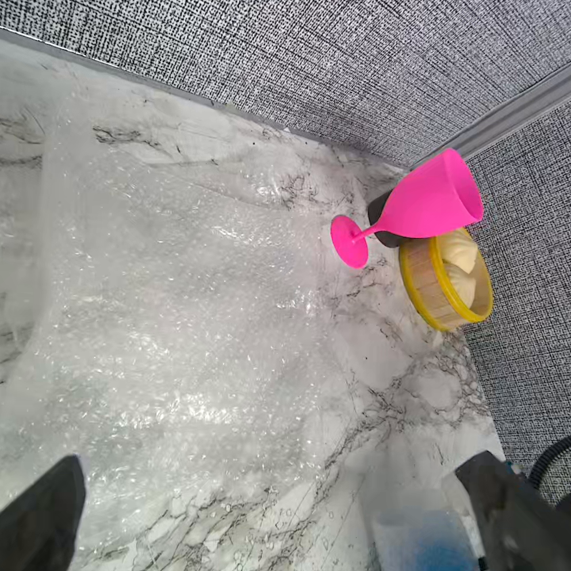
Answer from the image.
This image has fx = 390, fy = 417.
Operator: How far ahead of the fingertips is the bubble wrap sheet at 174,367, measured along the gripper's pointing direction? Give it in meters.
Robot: 0.183 meters
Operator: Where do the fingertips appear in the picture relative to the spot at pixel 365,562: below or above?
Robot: Above
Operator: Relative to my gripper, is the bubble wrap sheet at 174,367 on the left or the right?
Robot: Left
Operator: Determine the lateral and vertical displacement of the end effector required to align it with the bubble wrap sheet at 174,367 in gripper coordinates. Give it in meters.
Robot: 0.079 meters to the left and 0.133 meters down
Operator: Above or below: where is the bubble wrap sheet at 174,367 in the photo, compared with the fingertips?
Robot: Above
